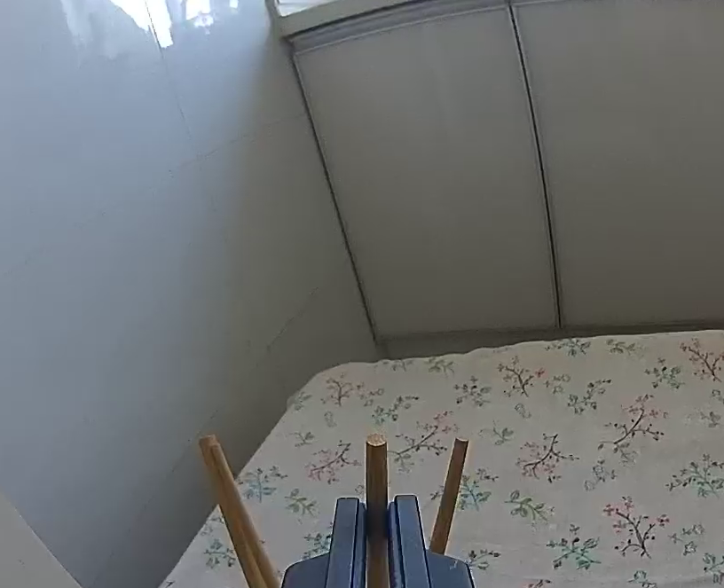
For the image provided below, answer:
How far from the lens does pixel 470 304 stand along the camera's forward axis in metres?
1.09

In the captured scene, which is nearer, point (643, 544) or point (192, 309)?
point (643, 544)

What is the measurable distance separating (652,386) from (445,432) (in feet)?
0.70

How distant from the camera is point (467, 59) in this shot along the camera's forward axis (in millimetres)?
868

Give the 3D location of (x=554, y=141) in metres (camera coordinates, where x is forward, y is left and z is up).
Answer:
(0.884, -0.330, 0.274)

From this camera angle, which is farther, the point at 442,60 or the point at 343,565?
the point at 442,60

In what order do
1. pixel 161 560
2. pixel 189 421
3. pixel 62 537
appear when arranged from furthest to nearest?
1. pixel 189 421
2. pixel 161 560
3. pixel 62 537

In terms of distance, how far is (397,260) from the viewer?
3.612 ft

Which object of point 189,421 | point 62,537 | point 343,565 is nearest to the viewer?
point 343,565

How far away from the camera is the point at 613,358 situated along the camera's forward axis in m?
0.52

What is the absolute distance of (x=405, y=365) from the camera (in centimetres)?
62.7

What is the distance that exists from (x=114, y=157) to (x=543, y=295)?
2.626 ft

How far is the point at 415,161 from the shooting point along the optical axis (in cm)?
98.9

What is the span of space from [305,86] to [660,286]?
768mm

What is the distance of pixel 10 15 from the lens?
0.42m

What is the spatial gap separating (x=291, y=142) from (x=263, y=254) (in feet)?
0.77

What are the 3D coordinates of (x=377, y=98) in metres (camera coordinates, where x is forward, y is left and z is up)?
(0.954, -0.026, 0.359)

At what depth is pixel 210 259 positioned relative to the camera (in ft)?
2.37

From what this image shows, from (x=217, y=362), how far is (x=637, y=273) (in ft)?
2.49

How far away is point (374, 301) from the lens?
1.17m

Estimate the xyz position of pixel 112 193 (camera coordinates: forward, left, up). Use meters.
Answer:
(0.563, 0.279, 0.120)

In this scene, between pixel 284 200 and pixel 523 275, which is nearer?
pixel 284 200

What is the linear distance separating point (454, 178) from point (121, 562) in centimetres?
81.7
